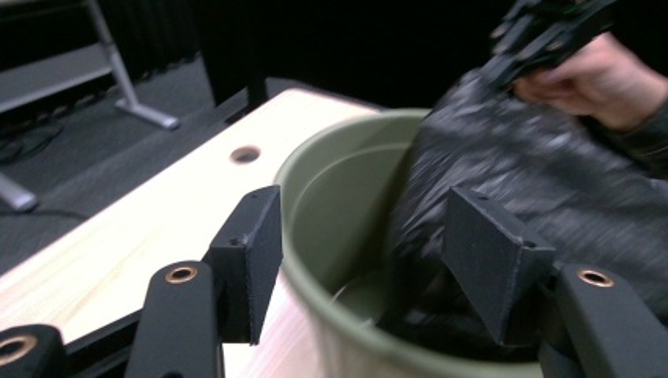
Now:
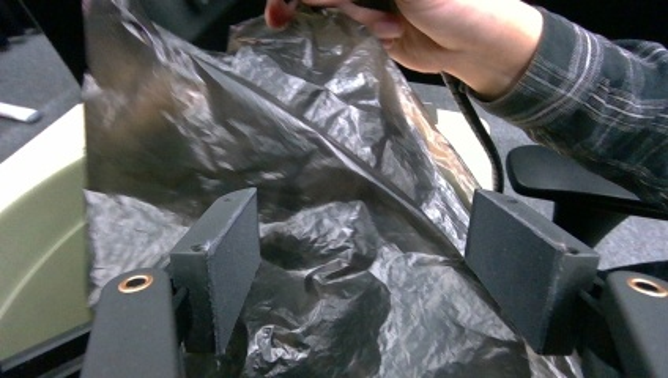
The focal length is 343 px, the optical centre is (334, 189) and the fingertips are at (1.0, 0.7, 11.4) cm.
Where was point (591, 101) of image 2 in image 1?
out of view
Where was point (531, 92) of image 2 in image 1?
[653, 131]
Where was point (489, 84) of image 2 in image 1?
[622, 124]
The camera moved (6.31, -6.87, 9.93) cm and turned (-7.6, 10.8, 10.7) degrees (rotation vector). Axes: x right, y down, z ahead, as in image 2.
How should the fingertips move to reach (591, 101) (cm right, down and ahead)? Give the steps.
Same point in image 1: out of view, so can't triangulate
Depth by eye ~ 22.2 cm
Right of the camera ~ 16.9 cm
Down from the camera ~ -5.7 cm
Offset = (right, down, depth) - fingertips = (16.9, -5.7, 22.2) - (1.0, 0.7, 11.4) = (15.9, -6.4, 10.8) cm
Between the fingers? no
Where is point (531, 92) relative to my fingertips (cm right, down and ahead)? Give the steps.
Same point in image 1: (653, 131)
Lens distortion: small
With the camera's turn undone = (653, 131) rotated by (7.6, -10.8, -10.7) degrees = (541, 47)
Shift in y = 47 - 92 = -45 px
Pixels from centre = 47 - 189 = -142 px
Depth = (focal length * move down - pixels from centre * move ahead) / shift = (343 * (-6.87) - (-142) * 9.93) / (-45) = (-2356.41 - (-1410.06)) / (-45) = -946.35 / (-45) = 21.0 cm
Right of the camera ~ 12.2 cm
Down from the camera ~ -6.0 cm
Offset = (right, down, depth) - fingertips = (12.2, -6.0, 21.0) - (1.0, 0.7, 11.4) = (11.2, -6.7, 9.6) cm
Between the fingers? no
